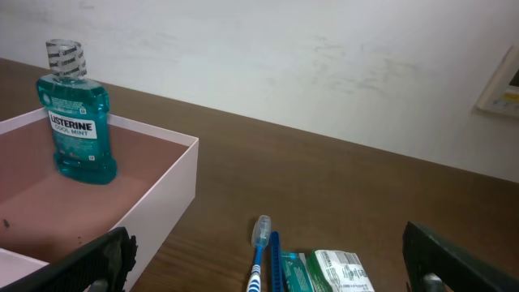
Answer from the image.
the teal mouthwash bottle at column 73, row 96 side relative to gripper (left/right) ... Left.
